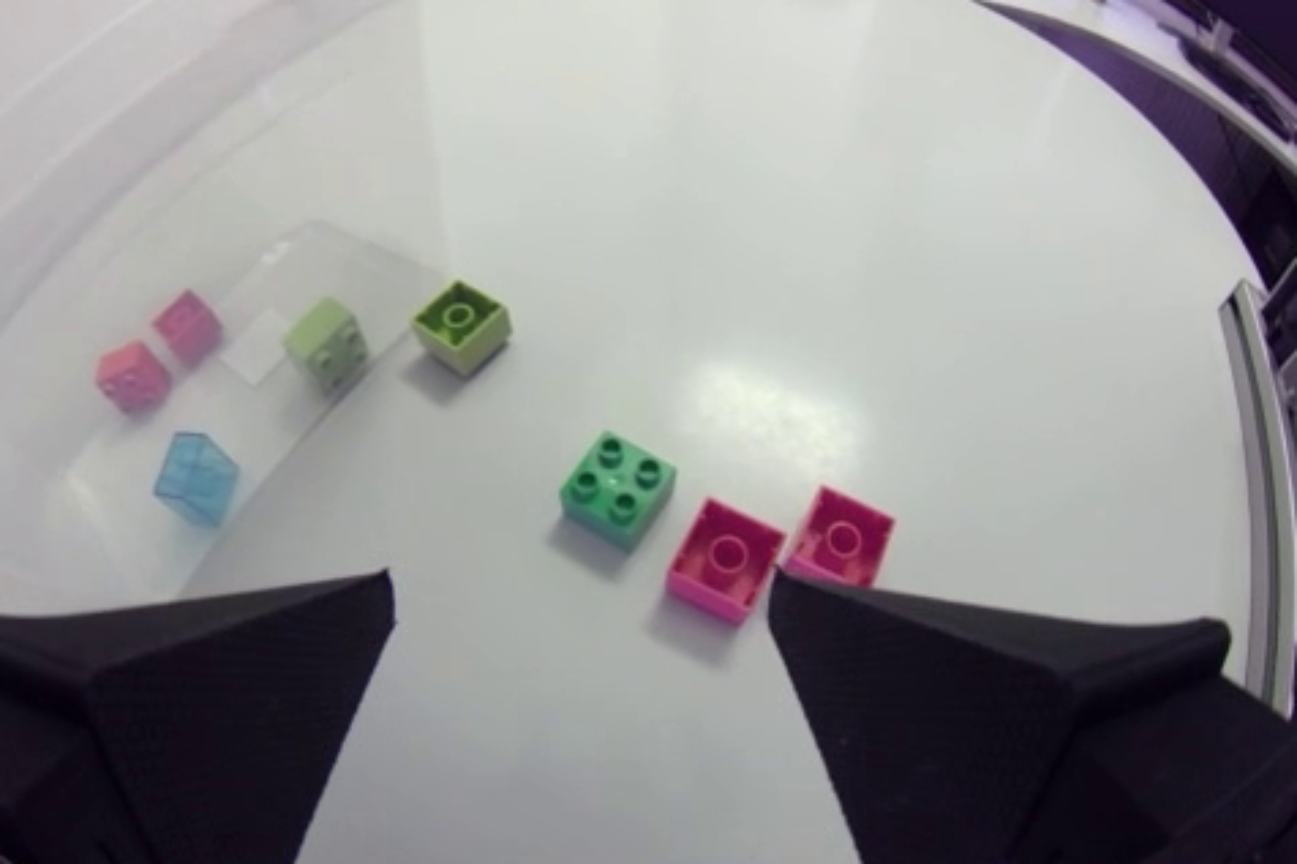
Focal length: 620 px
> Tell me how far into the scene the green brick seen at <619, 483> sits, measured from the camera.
It's roughly 22.1 centimeters from the lens.
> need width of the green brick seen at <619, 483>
Maybe 3.3 centimeters.
